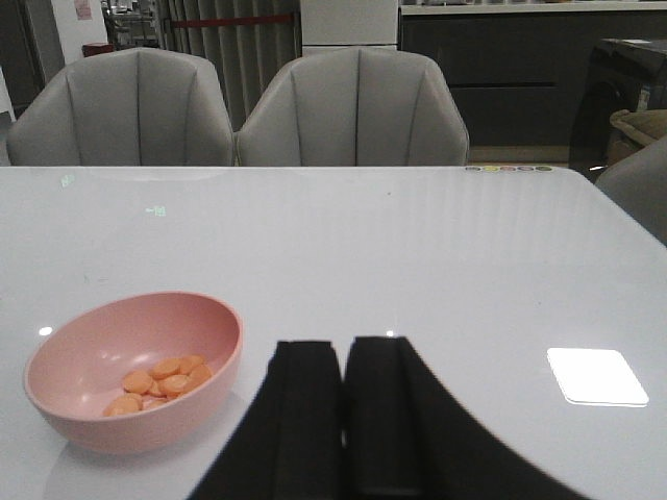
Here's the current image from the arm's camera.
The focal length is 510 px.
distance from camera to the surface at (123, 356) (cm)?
39.4 cm.
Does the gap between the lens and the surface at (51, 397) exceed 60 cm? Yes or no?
No.
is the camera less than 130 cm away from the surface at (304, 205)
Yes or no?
Yes.
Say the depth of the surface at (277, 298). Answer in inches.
19.6 in.
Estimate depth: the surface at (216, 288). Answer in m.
0.520 m.
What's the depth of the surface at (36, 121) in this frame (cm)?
109.4 cm.
